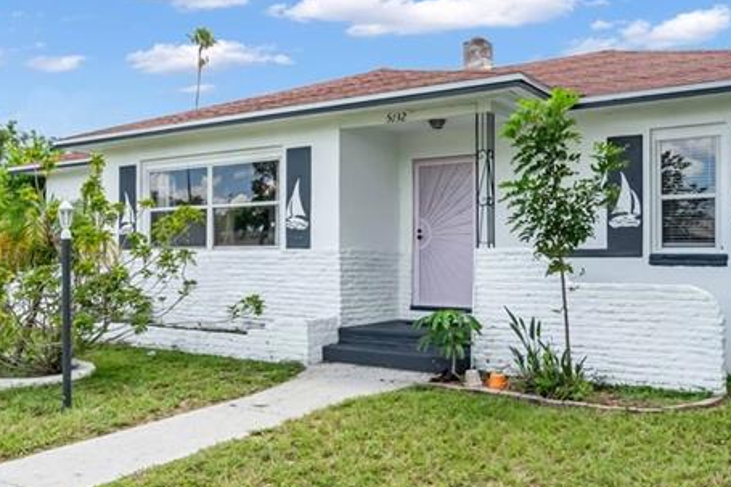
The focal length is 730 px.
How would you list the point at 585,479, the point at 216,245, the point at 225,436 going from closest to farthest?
the point at 585,479, the point at 225,436, the point at 216,245

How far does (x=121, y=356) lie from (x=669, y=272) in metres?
6.80

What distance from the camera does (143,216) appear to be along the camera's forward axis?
11.3 meters

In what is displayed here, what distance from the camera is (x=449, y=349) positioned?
7.97 m

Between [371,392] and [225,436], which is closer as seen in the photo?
[225,436]

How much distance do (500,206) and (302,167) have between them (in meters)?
2.64

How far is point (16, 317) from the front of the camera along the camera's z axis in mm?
7660

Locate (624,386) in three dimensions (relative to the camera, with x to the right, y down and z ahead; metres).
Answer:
(2.57, 1.44, 7.52)

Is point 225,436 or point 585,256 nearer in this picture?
point 225,436

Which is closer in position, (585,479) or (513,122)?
(585,479)

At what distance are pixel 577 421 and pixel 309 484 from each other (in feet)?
8.67

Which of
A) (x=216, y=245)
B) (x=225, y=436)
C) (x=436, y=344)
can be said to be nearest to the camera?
(x=225, y=436)

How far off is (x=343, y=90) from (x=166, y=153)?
116 inches

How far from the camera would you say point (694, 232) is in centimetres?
852

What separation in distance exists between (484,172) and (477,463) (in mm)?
4935

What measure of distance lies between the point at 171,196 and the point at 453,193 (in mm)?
4347

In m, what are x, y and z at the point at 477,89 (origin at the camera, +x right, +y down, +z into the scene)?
(1.23, -1.73, 8.38)

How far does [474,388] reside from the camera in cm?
751

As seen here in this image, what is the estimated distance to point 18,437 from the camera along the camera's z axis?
5.47 m

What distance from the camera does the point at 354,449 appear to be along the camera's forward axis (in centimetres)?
527

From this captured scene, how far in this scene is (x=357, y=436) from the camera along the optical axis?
18.4ft

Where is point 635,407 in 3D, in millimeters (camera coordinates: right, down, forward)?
(2349, 1448, 6593)

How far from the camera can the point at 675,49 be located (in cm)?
1253
